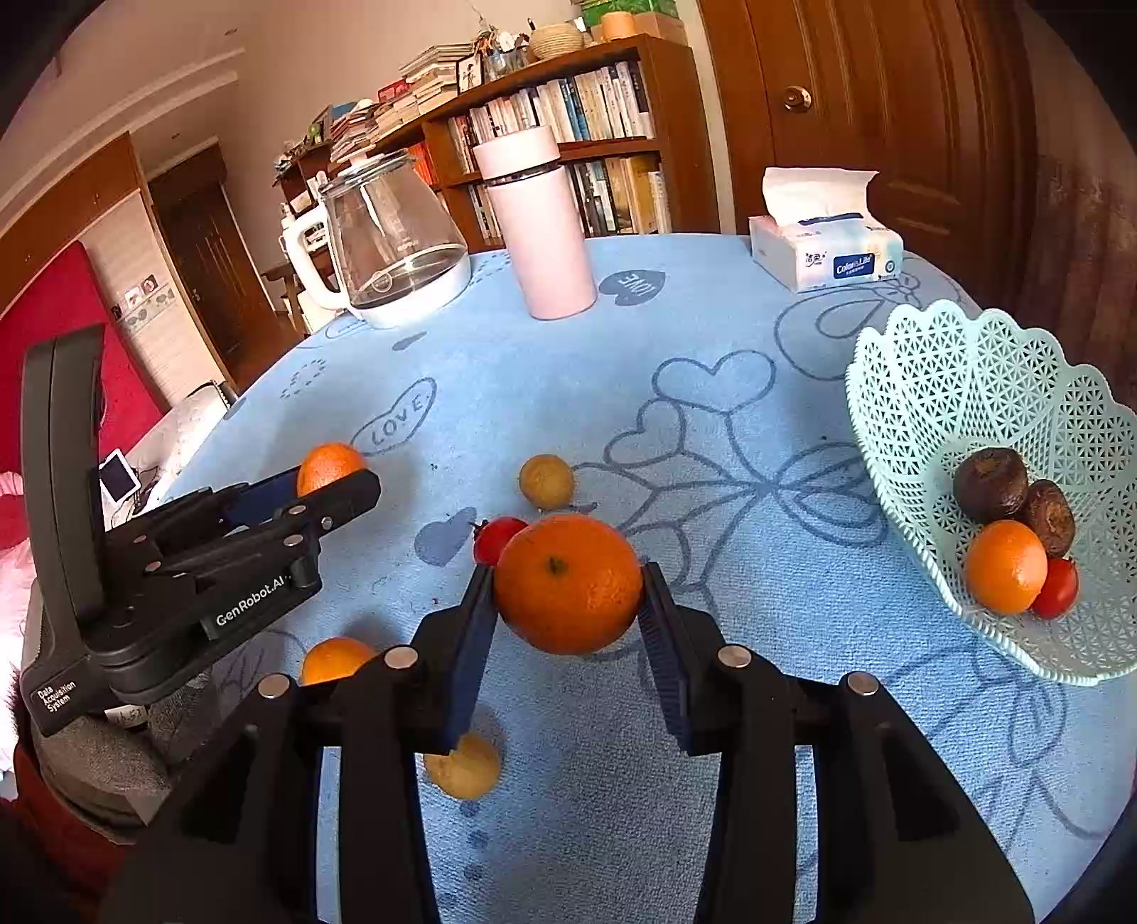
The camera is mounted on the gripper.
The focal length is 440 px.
how wide the orange oval fruit seen at (566, 578) is?
(a) 3.7 cm
(b) 2.1 cm
(c) 6.7 cm
(d) 12.1 cm
a

Can you estimate how far the red tomato seen at (491, 537) is from the bookshelf seen at (681, 146)?
(a) 56.0 cm
(b) 100.5 cm
b

